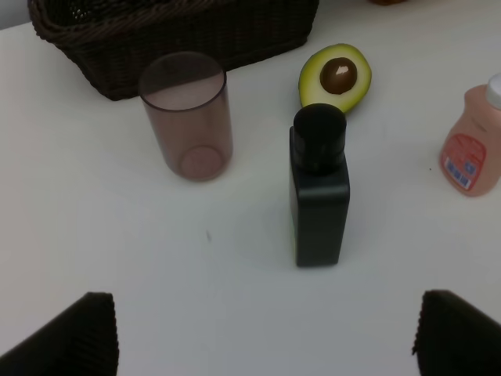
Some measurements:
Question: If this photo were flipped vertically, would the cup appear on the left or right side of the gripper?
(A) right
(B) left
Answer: B

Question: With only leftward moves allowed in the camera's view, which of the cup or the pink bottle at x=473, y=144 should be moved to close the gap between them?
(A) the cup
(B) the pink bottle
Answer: B

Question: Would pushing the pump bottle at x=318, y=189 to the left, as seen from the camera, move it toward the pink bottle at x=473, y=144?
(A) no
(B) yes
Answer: A

